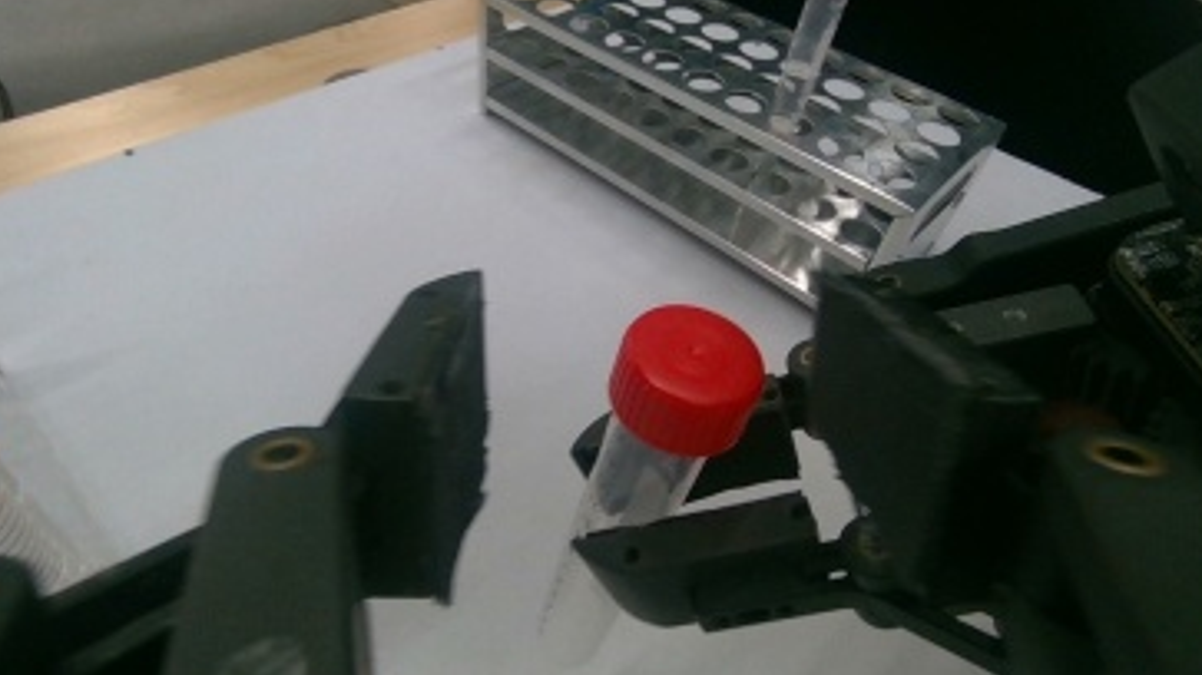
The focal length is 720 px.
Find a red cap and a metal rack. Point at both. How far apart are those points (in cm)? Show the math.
Red cap: pixel (690, 375), depth ≈ 10.7 cm
Metal rack: pixel (630, 64), depth ≈ 32.9 cm
Gap across the image ≈ 12.5 cm
Depth gap = 32.9 - 10.7 = 22.2 cm
Distance = √(gap across the image² + depth gap²) = √(12.5² + 22.2²) = 25.5 cm
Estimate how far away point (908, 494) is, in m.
0.079
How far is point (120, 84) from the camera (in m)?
1.636
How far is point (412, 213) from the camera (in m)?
0.353
